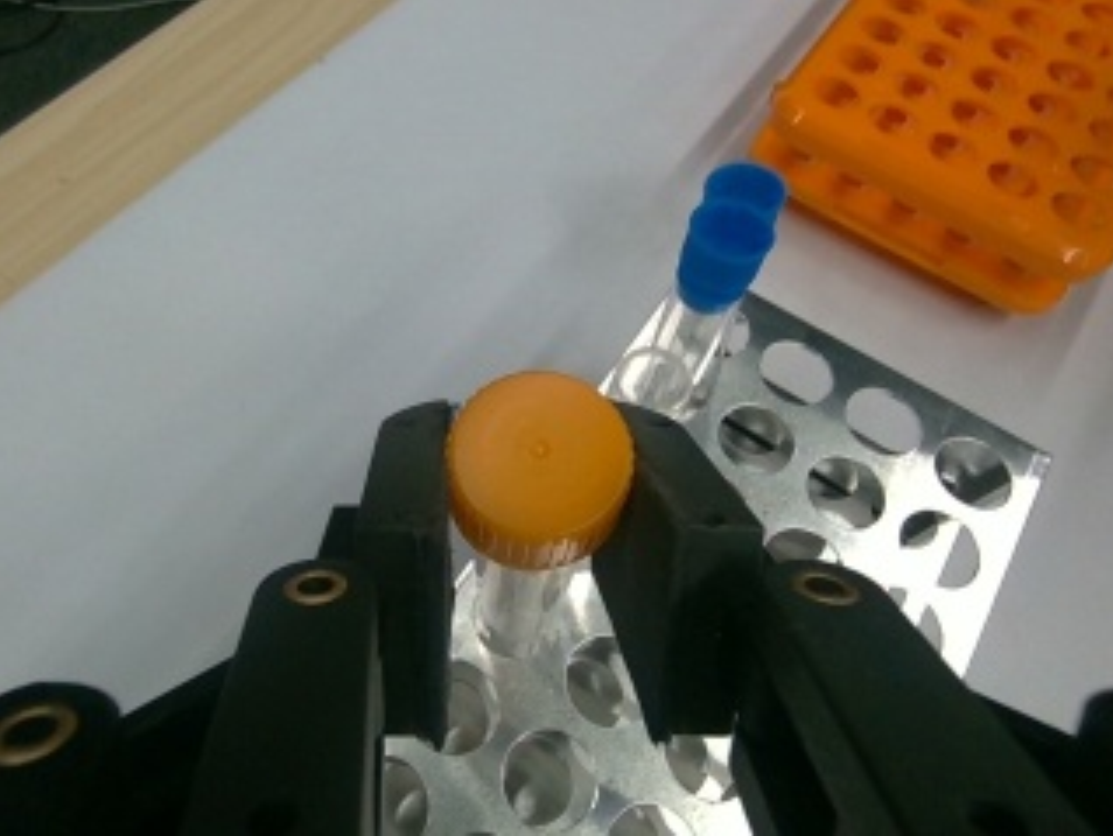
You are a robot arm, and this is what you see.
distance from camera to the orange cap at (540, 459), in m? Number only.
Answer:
0.091
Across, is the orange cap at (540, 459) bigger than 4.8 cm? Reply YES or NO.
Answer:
NO
